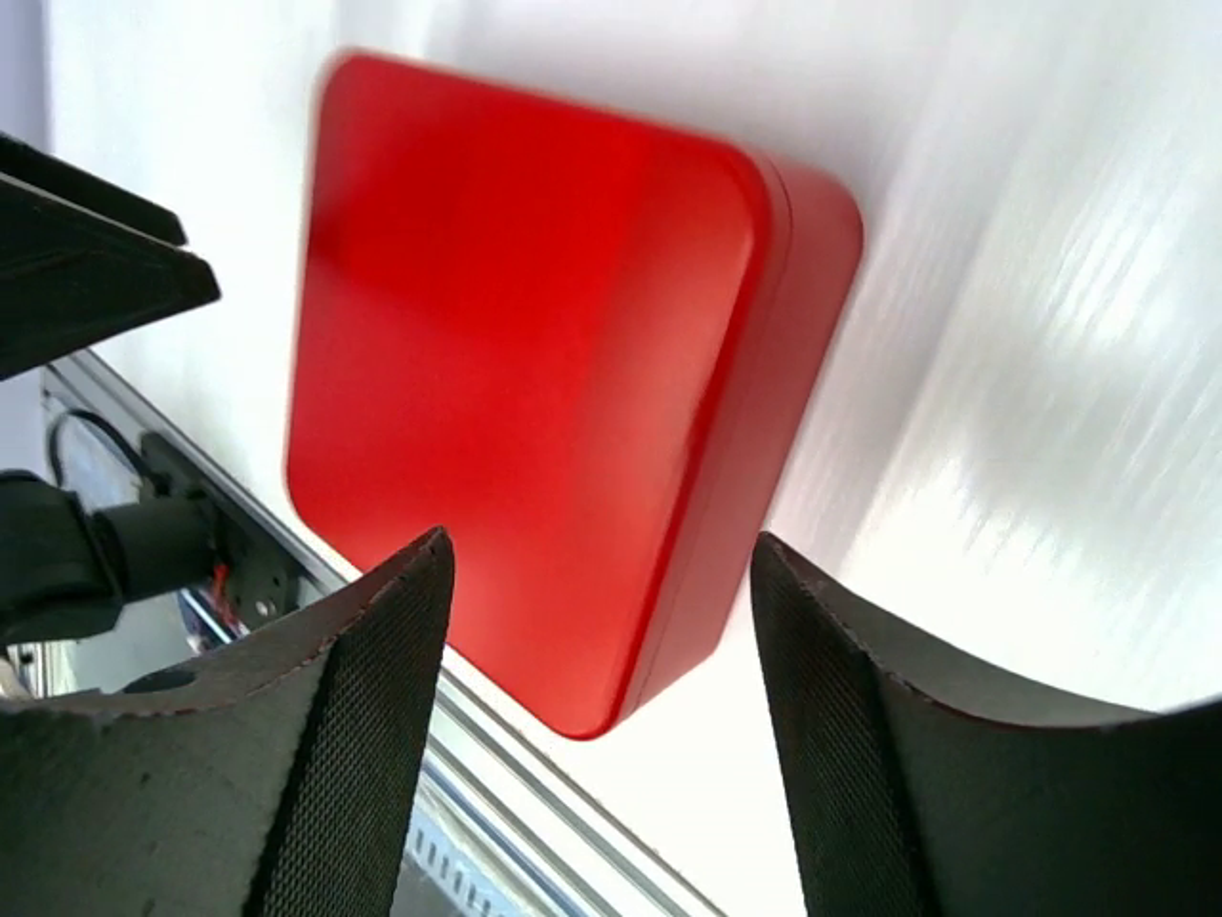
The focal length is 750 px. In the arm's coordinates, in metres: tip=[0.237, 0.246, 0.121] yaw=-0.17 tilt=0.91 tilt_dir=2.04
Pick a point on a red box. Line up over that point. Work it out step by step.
Red box: pixel (569, 306)
Going straight down, the gripper lands at: (819, 465)
Error right in the picture ≈ -0.045 m
Error up in the picture ≈ 0.048 m
Picture right, in the arm's axes = (cos(yaw), sin(yaw)) = (cos(-0.17), sin(-0.17)) = (0.986, -0.169)
Picture up, in the arm's axes = (-sin(yaw), cos(yaw)) = (0.169, 0.986)
Move = error right × picture right + error up × picture up = -0.045 × (0.986, -0.169) + 0.048 × (0.169, 0.986) = (-0.036, 0.055) m
Target = tip + move = (0.237, 0.246) + (-0.036, 0.055) = (0.201, 0.301) m
Length of the move = √((-0.036)² + 0.055²) = 0.066 m
Lined up before moving (within 0.02 m)? 0.066 ≥ 0.02, so no
